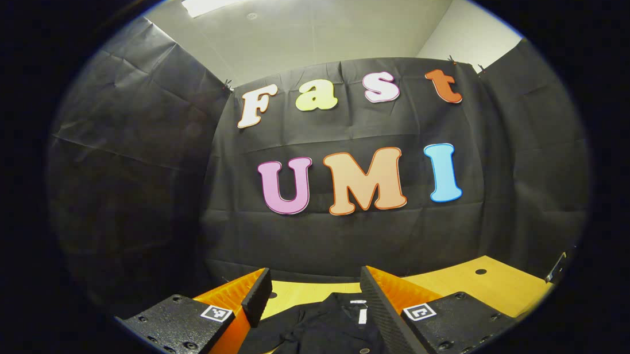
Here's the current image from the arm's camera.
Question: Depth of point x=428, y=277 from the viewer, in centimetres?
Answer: About 50.9 cm

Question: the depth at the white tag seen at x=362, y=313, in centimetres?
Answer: About 36.1 cm

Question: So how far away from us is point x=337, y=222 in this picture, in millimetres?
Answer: About 744 mm

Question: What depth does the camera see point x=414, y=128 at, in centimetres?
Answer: About 70.1 cm

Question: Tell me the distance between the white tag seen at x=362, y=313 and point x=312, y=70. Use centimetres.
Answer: About 132.4 cm

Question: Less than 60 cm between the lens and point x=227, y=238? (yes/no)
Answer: No

